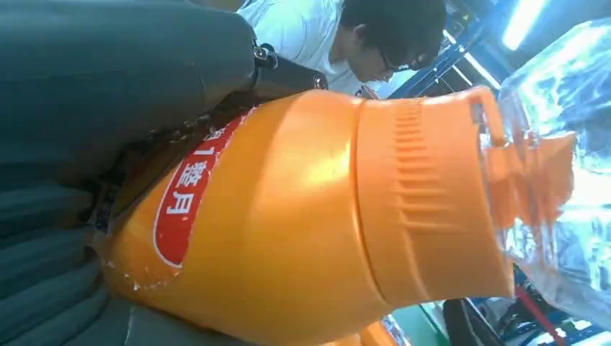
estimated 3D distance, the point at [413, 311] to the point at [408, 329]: 7.7cm.
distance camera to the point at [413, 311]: 68.3cm.
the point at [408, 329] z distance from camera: 61.3cm.
